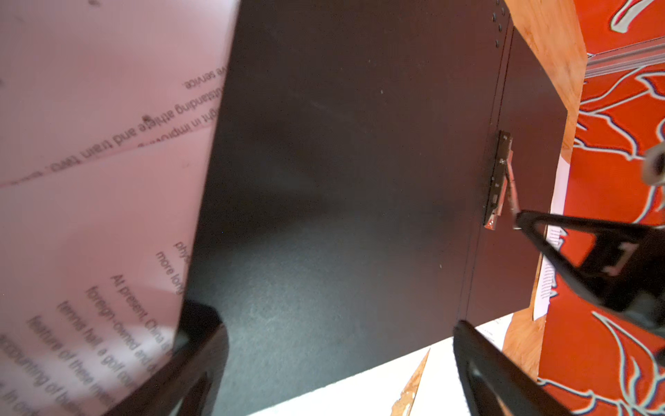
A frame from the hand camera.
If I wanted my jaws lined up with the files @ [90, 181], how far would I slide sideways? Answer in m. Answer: left: 0.07 m
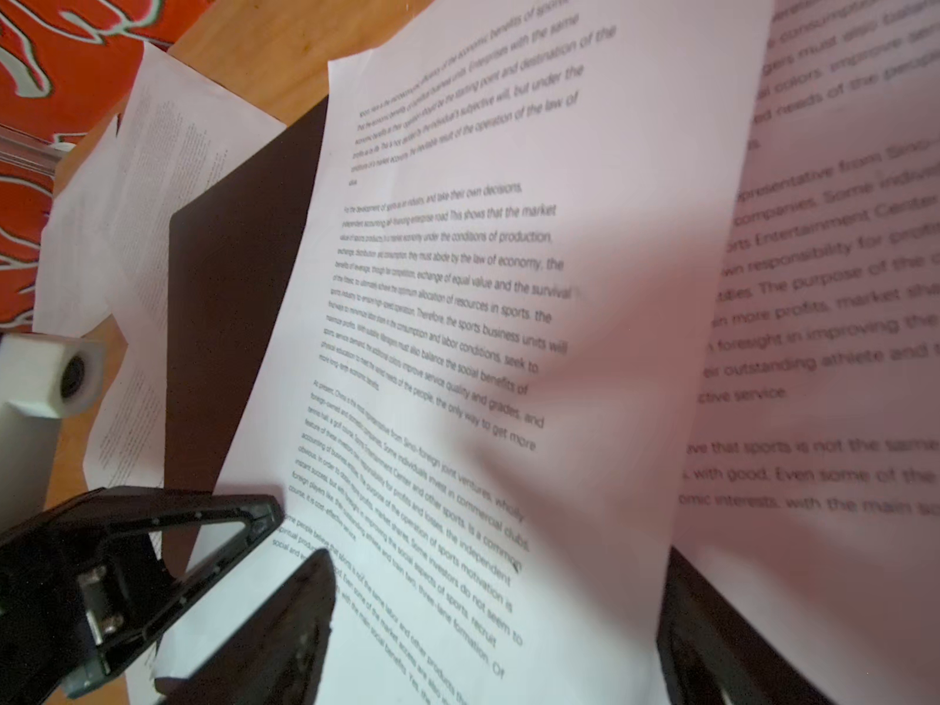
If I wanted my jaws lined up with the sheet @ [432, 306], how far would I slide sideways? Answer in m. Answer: left: 0.02 m
